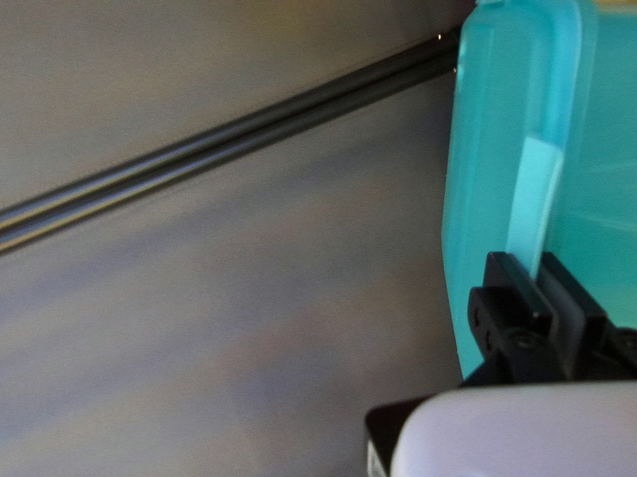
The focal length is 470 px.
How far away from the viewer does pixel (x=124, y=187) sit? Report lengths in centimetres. Estimated at 51.7 cm.
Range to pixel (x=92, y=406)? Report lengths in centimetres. 54.8 cm or so.
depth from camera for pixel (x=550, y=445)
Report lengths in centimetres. 6.8 cm from the camera.
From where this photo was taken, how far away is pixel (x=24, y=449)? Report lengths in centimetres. 54.3 cm or so.
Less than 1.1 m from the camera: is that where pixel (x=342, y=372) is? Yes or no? Yes.
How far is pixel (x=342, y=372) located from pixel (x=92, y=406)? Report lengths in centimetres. Close to 29.6 cm.
